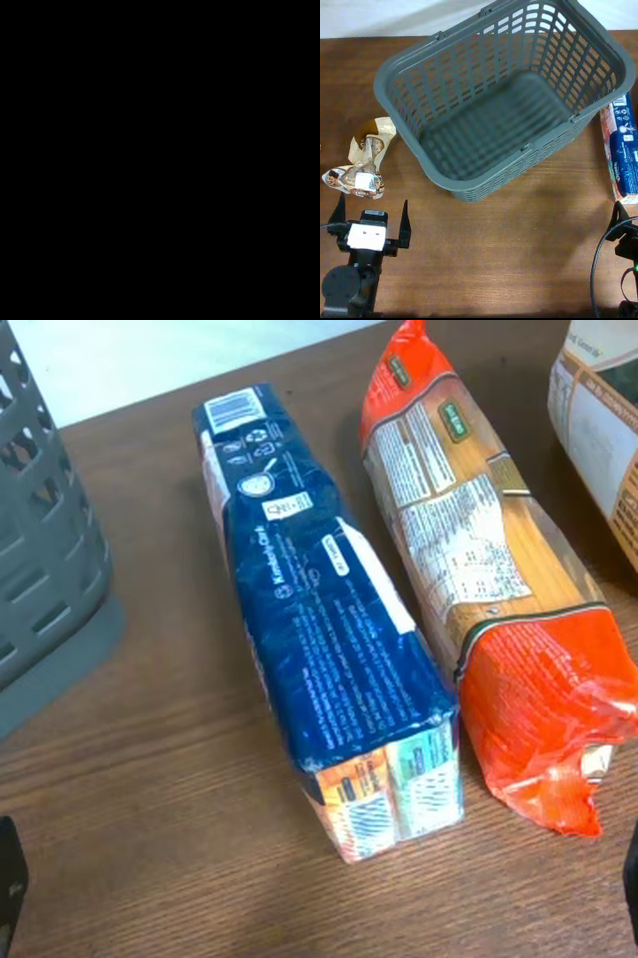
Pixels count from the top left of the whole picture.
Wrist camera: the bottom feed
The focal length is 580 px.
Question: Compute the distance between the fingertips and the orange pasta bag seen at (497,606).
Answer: 6 inches

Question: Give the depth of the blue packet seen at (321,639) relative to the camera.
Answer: 8 inches

